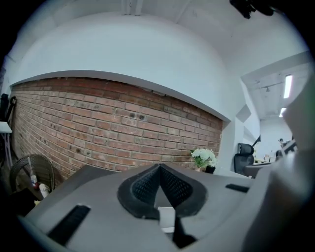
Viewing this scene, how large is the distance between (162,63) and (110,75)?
1.259 feet

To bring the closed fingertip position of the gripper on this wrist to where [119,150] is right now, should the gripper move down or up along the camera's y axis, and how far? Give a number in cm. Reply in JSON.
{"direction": "down", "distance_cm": 11.9}

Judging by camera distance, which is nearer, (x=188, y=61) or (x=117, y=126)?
(x=117, y=126)

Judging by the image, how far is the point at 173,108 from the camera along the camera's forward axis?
624 millimetres

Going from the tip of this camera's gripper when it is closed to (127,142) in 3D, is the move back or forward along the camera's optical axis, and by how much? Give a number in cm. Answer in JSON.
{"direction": "forward", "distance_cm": 39.8}

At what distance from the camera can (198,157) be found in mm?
479

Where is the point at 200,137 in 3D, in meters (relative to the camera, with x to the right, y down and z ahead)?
(0.448, 0.115, 0.706)

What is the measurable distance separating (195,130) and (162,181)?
69.1cm

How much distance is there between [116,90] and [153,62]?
35.1 cm

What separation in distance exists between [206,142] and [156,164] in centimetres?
84.4

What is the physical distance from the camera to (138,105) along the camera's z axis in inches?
21.35

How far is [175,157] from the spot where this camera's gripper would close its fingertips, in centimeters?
55.8

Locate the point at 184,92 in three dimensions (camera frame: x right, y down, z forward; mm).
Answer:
(194, -253, 502)

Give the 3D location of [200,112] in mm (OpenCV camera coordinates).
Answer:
(451, -144, 718)

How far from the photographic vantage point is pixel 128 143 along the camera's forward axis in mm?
509

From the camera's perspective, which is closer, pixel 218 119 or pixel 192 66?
pixel 192 66

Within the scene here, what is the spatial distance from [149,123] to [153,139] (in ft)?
0.424

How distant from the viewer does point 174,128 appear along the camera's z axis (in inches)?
24.34

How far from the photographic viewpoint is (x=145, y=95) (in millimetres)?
559

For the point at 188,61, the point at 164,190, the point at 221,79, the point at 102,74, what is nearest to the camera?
the point at 164,190

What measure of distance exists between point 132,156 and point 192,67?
3.024 feet

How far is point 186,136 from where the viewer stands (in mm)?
651

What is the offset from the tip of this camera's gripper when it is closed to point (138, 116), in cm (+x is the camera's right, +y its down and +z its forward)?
(-15.2, -12.9, 43.0)

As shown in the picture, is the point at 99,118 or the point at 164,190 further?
the point at 99,118

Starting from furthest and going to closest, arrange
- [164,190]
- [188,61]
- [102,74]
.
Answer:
[188,61]
[102,74]
[164,190]

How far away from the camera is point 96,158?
0.431 meters

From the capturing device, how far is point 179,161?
0.617m
